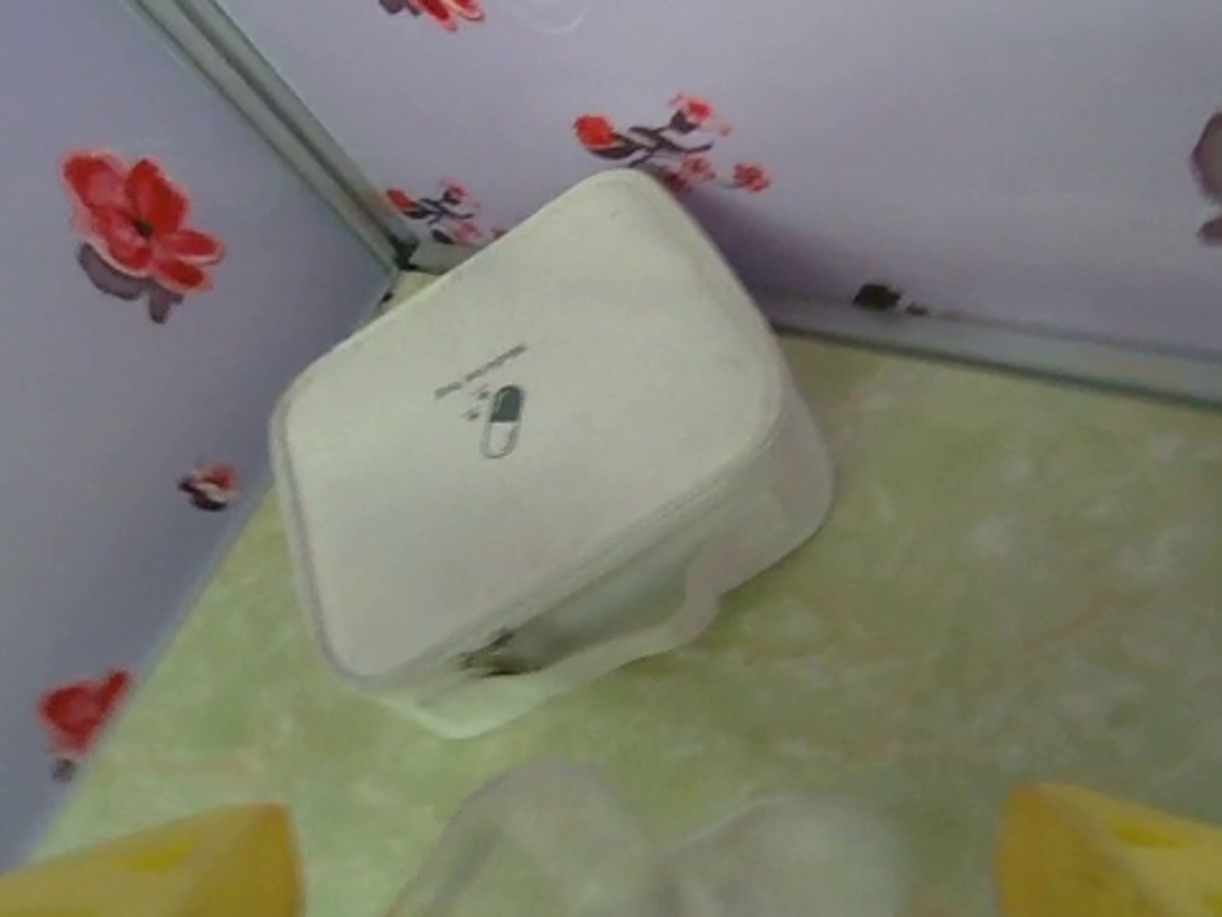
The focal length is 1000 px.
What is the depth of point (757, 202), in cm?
53.0
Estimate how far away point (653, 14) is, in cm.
44.7
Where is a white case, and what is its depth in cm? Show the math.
Location: (533, 439)
Opposite edges: (314, 627), (766, 323)
Apparent span = sqrt((766 - 314)^2 + (627 - 323)^2) = 545 px
Real span: about 25.4 cm
Distance from the camera = focal length * real span / apparent span = 1000 * 25.4 / 545 = 46.6 cm
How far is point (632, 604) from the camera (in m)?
0.443
